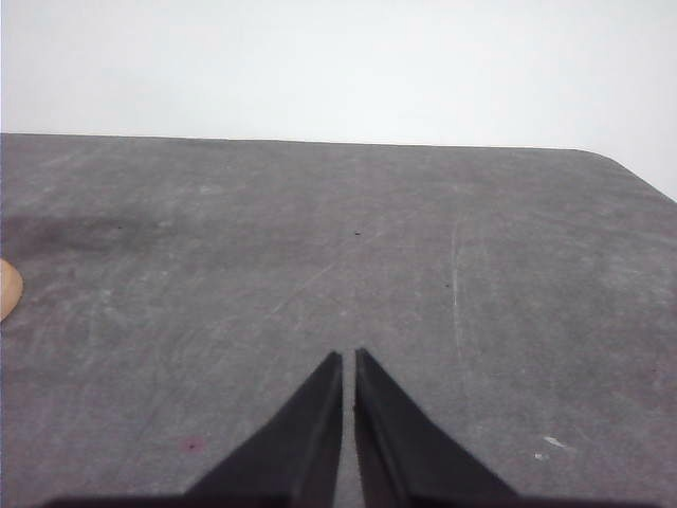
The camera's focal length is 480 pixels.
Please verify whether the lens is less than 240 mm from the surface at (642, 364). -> No.
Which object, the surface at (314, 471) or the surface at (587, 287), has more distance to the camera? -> I think the surface at (587, 287).
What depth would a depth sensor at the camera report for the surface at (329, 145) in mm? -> Its depth is about 702 mm.
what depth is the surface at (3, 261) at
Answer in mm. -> About 378 mm.
